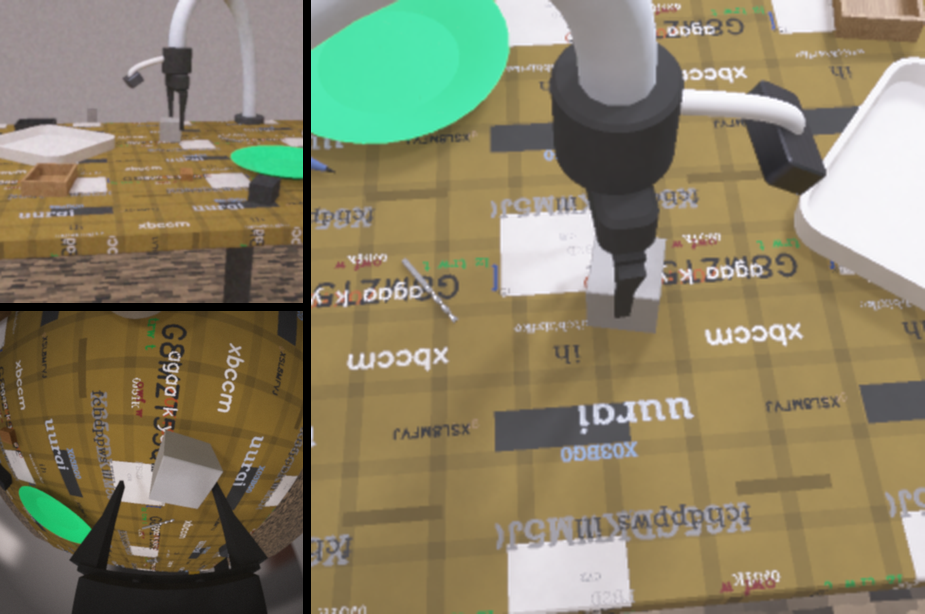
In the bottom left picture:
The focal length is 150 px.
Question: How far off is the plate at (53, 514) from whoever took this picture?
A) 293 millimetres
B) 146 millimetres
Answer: A) 293 millimetres

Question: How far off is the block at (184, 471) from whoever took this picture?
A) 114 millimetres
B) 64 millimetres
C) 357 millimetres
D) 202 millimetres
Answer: A) 114 millimetres

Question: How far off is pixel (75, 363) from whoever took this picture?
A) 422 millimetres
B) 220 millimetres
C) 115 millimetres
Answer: C) 115 millimetres

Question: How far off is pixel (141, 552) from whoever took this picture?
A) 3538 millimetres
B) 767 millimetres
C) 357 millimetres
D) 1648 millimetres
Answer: C) 357 millimetres

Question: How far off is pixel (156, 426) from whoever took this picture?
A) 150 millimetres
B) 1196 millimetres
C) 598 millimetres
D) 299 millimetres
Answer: A) 150 millimetres

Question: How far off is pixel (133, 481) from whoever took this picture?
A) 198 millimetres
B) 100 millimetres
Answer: A) 198 millimetres

